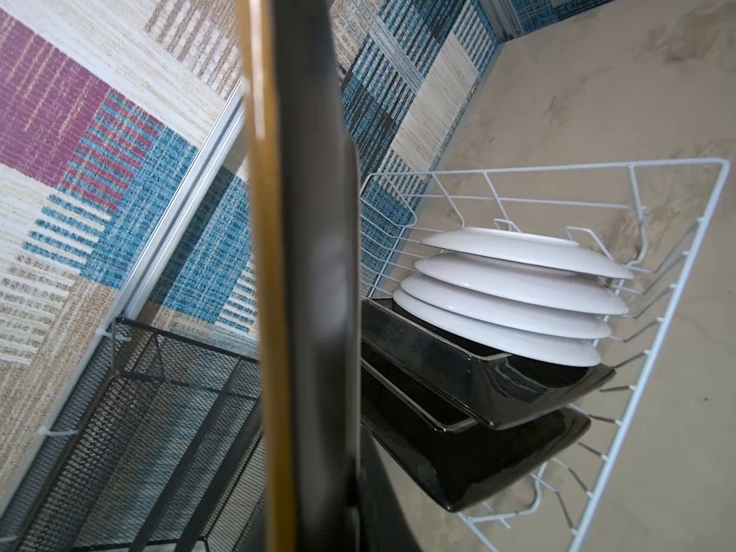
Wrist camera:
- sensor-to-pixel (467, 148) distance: 24.2 in
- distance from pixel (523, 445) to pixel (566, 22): 26.4 in
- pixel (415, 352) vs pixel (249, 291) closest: pixel (415, 352)
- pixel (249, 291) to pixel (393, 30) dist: 20.1 in
